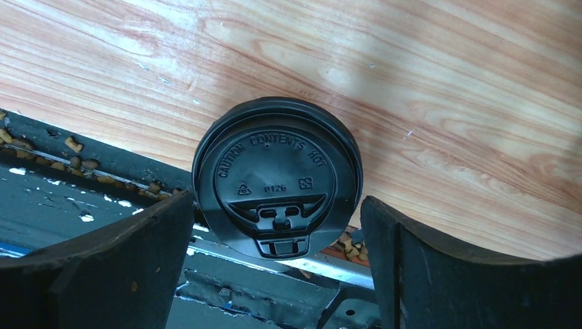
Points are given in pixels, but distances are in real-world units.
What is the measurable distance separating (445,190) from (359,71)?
0.084m

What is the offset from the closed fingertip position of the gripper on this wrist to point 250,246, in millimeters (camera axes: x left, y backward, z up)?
(15, -10, -27)

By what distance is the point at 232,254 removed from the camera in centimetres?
18.9

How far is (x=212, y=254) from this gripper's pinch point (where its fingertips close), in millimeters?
72

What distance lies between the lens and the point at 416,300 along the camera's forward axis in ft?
0.268

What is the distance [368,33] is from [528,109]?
0.088 m

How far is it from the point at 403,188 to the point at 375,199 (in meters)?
0.040

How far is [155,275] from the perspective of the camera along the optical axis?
0.348 feet

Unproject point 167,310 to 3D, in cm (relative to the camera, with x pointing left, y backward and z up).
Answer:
(4.8, -11.7, -5.9)

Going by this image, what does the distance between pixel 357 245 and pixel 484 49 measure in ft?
0.445

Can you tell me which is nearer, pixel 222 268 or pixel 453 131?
pixel 453 131

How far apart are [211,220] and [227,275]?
0.063 m

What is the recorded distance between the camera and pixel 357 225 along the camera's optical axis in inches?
6.94

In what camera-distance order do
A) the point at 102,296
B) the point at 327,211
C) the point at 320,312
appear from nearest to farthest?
the point at 102,296, the point at 327,211, the point at 320,312

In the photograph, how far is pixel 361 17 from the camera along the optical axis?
12.3cm

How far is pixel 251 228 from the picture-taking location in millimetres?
157

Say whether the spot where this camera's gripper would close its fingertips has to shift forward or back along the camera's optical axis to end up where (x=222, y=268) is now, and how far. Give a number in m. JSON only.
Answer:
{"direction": "forward", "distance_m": 0.045}

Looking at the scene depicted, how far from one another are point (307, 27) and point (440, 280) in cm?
10.6

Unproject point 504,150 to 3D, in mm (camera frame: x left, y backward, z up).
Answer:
(-112, -151, 6)

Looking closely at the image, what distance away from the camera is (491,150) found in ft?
0.495

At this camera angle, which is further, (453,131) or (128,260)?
(453,131)

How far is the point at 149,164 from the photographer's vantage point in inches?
6.82

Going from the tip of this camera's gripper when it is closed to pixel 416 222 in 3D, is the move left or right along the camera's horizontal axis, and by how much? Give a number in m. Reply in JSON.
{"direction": "right", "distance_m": 0.051}

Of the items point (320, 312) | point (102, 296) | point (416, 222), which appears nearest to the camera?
point (102, 296)

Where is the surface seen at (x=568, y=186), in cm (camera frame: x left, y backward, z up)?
(-15.4, -16.0, -1.3)

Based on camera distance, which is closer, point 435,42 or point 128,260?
point 128,260

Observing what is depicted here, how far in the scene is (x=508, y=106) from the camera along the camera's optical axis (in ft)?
0.460
